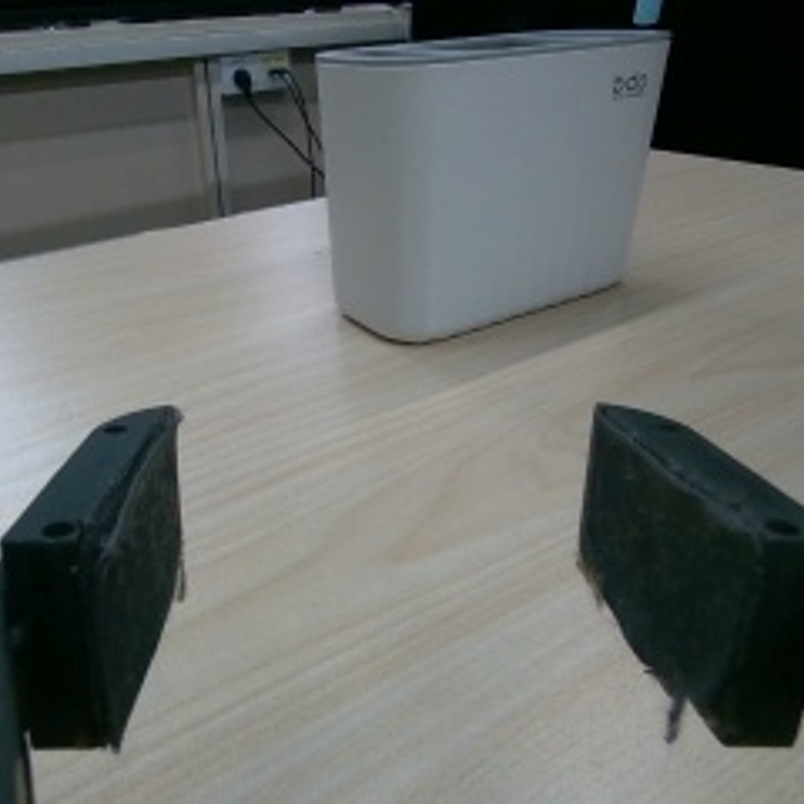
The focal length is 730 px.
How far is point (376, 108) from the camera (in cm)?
26.4
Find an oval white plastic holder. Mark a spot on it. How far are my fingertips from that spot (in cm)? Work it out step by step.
Where the fingertips would meet: at (386, 450), depth ≈ 11.4 cm
Oval white plastic holder: at (490, 125), depth ≈ 27.0 cm
Ahead = object depth − fingertip depth = 27.0 − 11.4 = 15.6 cm
Right of the fingertips ≈ 5.2 cm
Down from the fingertips ≈ -11.0 cm
Distance = √(ahead² + right² + down²) = √(15.6² + 5.2² + (-11.0)²) = 19.8 cm
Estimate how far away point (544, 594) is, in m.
0.18
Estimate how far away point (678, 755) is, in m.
0.14
